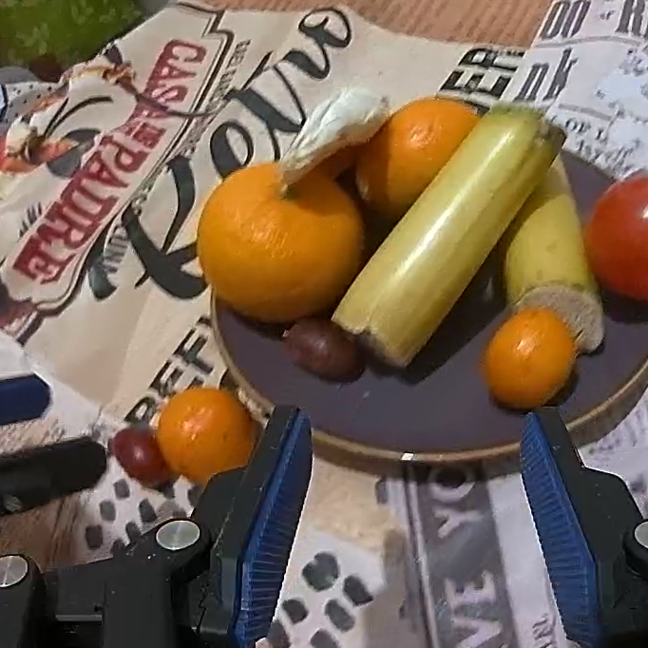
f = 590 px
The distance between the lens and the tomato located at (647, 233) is 20 cm.
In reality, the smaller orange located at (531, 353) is 3 cm wide.
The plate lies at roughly 20 cm from the camera.
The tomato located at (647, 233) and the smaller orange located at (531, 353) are 6 cm apart.
